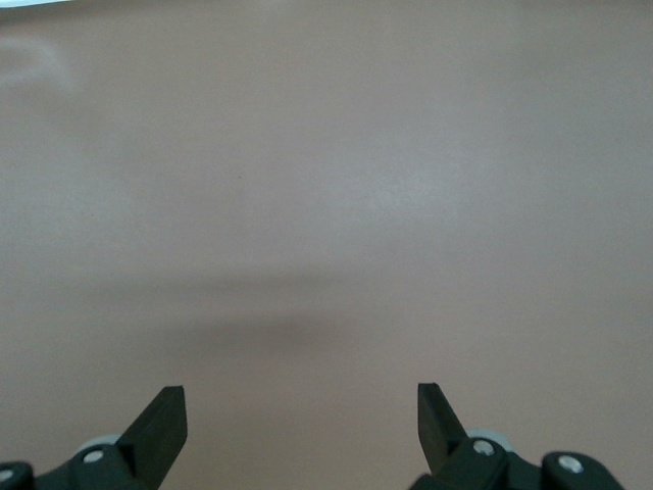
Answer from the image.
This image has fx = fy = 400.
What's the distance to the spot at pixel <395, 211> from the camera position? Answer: 622 millimeters.
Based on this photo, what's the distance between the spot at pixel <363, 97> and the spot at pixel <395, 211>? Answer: 185 millimeters.
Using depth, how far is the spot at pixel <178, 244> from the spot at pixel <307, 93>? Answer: 317 millimeters.
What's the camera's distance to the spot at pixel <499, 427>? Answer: 631 millimeters.
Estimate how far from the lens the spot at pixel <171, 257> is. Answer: 637 millimeters.
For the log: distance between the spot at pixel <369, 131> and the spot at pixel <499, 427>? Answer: 517 millimeters.
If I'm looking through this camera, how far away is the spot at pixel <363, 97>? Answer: 616 millimeters.
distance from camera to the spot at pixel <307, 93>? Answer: 618 millimeters.
